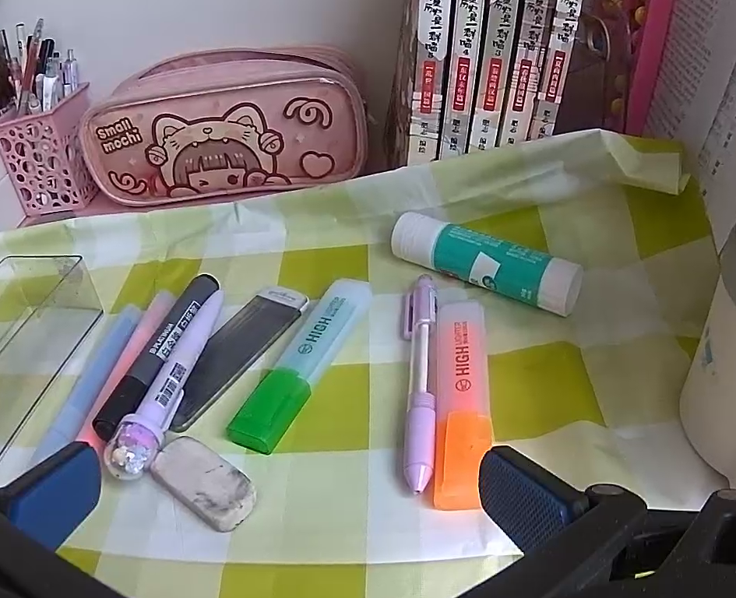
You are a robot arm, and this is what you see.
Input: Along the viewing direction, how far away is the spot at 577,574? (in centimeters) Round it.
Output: about 7 cm
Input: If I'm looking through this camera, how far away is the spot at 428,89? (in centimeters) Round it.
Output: about 31 cm
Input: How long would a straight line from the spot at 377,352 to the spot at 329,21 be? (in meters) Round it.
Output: about 0.30 m
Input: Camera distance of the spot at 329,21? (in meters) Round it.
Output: about 0.44 m
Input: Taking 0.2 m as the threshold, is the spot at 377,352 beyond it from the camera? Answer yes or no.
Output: yes
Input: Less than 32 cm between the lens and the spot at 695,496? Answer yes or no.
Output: yes
